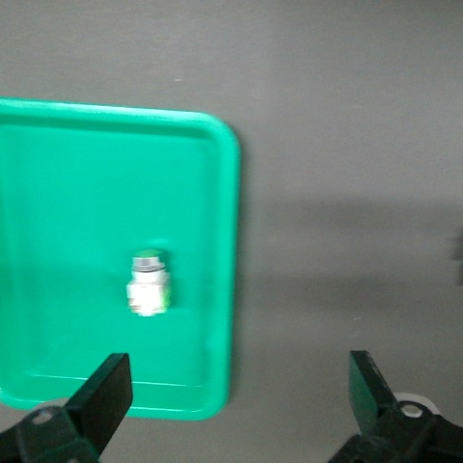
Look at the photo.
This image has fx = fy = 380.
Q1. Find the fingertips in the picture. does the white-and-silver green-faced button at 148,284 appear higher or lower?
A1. In the picture, the white-and-silver green-faced button at 148,284 appears higher than the fingertips.

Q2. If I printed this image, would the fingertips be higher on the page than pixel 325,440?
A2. Yes.

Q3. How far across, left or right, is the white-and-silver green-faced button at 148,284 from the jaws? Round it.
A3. Looks like 10cm left.

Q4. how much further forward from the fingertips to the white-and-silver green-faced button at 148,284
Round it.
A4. Close to 20cm.

